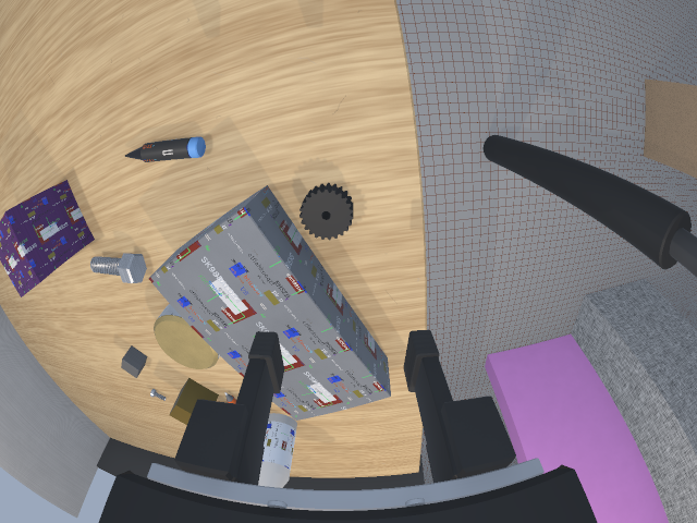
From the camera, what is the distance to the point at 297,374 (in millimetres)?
258

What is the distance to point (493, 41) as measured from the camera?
619 mm

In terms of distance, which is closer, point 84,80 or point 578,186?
point 84,80

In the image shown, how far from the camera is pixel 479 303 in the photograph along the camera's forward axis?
3.565 ft

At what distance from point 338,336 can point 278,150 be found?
15.6 cm

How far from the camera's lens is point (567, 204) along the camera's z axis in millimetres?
860

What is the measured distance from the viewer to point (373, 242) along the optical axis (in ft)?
0.823

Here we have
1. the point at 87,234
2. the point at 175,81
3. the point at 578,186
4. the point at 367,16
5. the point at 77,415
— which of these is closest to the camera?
the point at 367,16

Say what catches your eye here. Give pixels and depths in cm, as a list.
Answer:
- gear (327,203): 21.3 cm
- bottle (278,450): 34.3 cm
- bolt (126,267): 23.6 cm
- block (190,399): 34.3 cm
- can (183,341): 27.6 cm
- marker (170,149): 19.3 cm

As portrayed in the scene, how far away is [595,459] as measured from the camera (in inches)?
24.54

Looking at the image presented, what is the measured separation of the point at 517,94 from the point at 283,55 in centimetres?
85.8

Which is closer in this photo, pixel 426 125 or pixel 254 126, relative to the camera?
pixel 254 126

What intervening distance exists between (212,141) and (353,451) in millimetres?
533

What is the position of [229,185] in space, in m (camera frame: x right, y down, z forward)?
(-0.101, -0.064, 0.227)

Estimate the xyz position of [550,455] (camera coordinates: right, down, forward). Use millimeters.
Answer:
(748, 720, 721)

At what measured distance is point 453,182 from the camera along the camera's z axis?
33.64 inches

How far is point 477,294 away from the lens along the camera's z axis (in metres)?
1.065

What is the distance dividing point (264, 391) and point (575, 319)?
1.598 m
